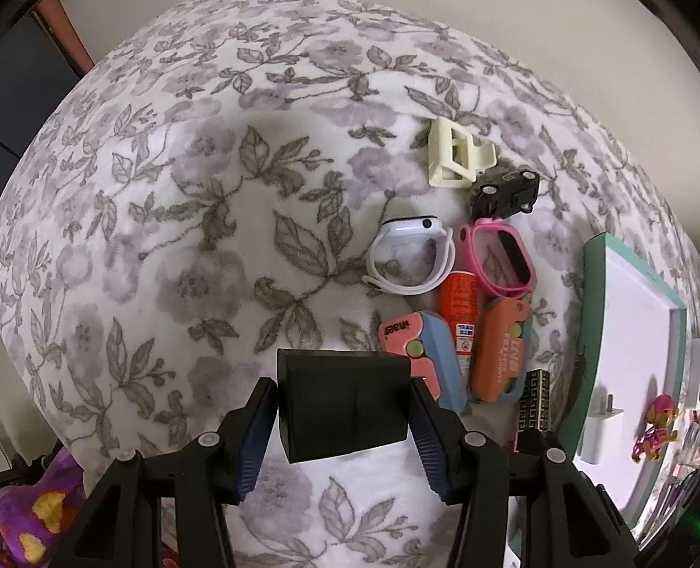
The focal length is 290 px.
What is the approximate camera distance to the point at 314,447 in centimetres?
8.4

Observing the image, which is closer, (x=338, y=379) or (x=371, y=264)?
(x=338, y=379)

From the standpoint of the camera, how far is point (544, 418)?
5.91 inches

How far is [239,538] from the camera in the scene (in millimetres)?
138

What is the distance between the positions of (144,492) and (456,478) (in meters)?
0.081

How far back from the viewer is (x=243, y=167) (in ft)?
0.658

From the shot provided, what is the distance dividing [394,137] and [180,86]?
9.68 inches

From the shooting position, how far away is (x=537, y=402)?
6.11 inches

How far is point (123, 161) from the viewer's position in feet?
0.662

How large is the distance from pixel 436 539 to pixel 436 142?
0.965 ft

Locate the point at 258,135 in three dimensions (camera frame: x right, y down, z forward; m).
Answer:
(-0.073, -0.123, 0.206)

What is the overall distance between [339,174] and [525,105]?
0.239 m

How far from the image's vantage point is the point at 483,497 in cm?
4.6

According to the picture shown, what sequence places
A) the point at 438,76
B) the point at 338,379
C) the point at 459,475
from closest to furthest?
1. the point at 459,475
2. the point at 338,379
3. the point at 438,76

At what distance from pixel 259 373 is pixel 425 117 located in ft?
0.793

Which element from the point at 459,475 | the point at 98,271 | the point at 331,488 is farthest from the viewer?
the point at 98,271

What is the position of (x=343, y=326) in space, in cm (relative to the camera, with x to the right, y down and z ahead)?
(-0.4, 2.6, 17.8)

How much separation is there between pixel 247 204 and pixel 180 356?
11.6cm

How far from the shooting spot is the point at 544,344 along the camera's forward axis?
0.599 ft

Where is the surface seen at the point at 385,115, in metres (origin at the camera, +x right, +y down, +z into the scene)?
(0.031, -0.144, 0.217)

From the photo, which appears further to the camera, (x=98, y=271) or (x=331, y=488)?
(x=98, y=271)

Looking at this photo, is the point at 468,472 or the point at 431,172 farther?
the point at 431,172

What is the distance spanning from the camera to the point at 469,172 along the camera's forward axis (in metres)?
0.185
